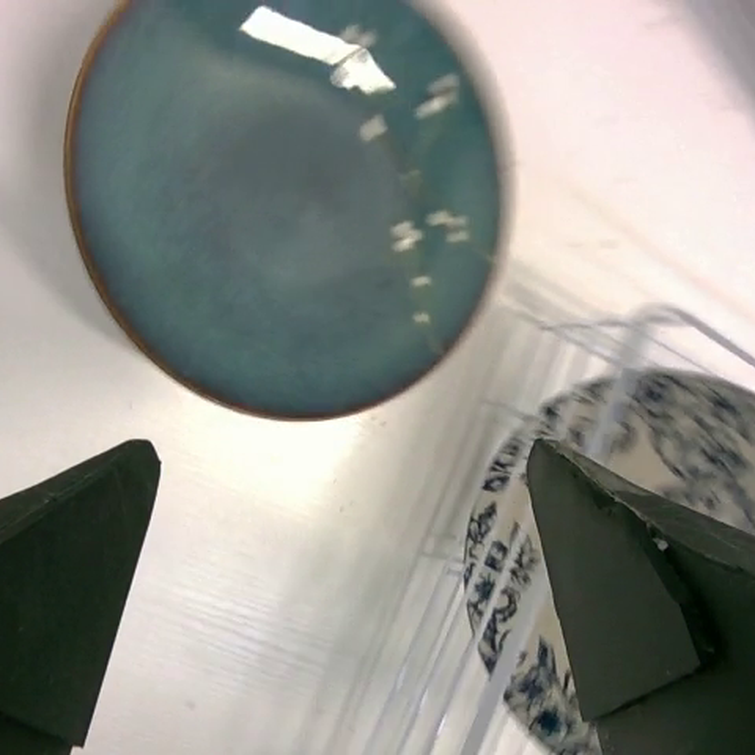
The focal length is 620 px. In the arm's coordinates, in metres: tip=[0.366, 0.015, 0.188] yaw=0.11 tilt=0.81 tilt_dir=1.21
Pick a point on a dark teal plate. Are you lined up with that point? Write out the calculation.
Dark teal plate: pixel (287, 228)
Where the gripper would land, going straight down: (215, 371)
Gap right in the image ~ 0.040 m
Gap up in the image ~ 0.063 m
Image right, in the arm's axes = (cos(yaw), sin(yaw)) = (cos(0.11), sin(0.11)) = (0.994, 0.110)
Image up, in the arm's axes = (-sin(yaw), cos(yaw)) = (-0.110, 0.994)
Move = gap right * image right + gap up * image up = 0.040 * (0.994, 0.110) + 0.063 * (-0.110, 0.994) = (0.033, 0.067) m
New position = tip + move = (0.366, 0.015) + (0.033, 0.067) = (0.399, 0.082) m
Length of the move = sqrt(0.033**2 + 0.067**2) = 0.075 m
Lined up (within 0.02 m)? 0.075 >= 0.02, so no
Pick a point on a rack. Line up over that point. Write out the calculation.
Rack: pixel (419, 696)
Where the gripper would land, going straight down: (215, 371)
Gap right in the image ~ 0.139 m
Gap up in the image ~ -0.251 m
Image right, in the arm's axes = (cos(yaw), sin(yaw)) = (cos(0.11), sin(0.11)) = (0.994, 0.110)
Image up, in the arm's axes = (-sin(yaw), cos(yaw)) = (-0.110, 0.994)
Move = gap right * image right + gap up * image up = 0.139 * (0.994, 0.110) + (-0.251) * (-0.110, 0.994) = (0.166, -0.234) m
New position = tip + move = (0.366, 0.015) + (0.166, -0.234) = (0.532, -0.219) m
Length of the move = sqrt(0.166**2 + (-0.234)**2) = 0.287 m
Lined up to begin with (within 0.02 m)? 0.287 >= 0.02, so no
